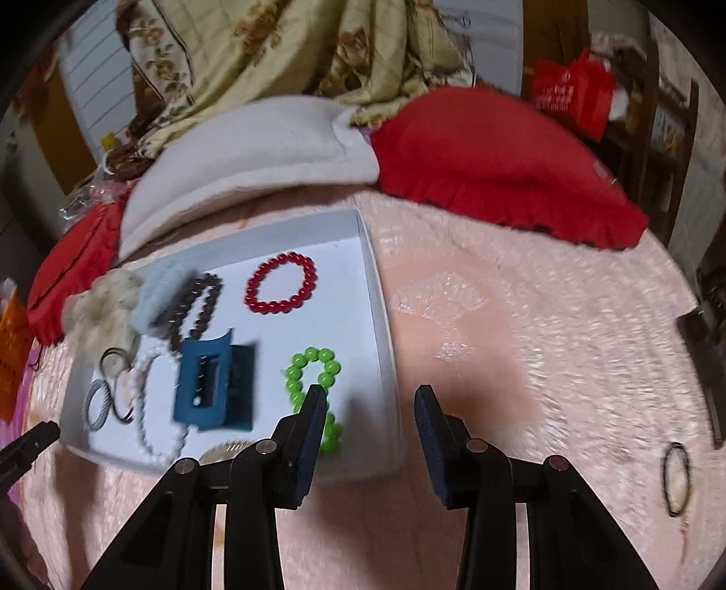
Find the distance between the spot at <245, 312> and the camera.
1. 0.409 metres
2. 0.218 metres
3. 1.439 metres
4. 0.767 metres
2
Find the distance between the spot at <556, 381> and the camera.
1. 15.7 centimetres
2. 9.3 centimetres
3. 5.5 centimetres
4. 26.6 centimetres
1
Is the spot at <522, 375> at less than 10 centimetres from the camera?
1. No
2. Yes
1
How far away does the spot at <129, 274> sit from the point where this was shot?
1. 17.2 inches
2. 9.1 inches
2
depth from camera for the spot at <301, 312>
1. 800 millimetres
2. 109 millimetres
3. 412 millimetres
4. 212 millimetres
4
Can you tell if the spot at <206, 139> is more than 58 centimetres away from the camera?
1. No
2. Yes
1
